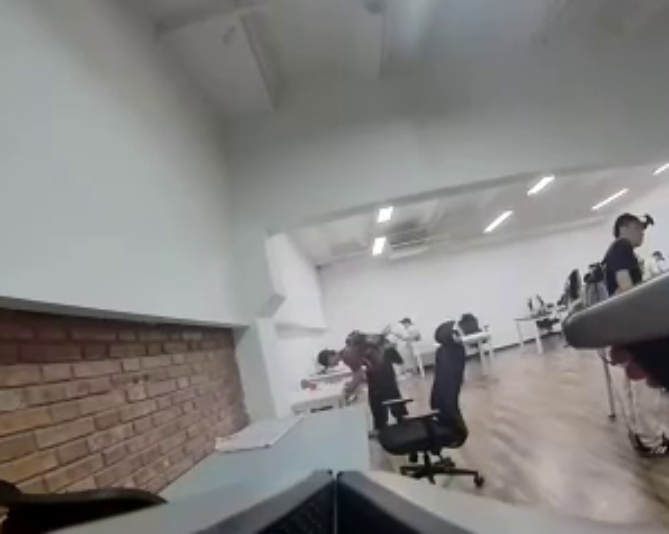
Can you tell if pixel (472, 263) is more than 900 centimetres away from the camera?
No

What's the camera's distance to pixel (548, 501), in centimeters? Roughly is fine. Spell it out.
One hundred forty-two centimetres

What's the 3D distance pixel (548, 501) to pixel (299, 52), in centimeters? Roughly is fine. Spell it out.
Three hundred twenty-four centimetres

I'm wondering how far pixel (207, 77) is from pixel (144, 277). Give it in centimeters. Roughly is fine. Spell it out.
One hundred sixty-four centimetres

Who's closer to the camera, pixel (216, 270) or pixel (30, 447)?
Pixel (30, 447)

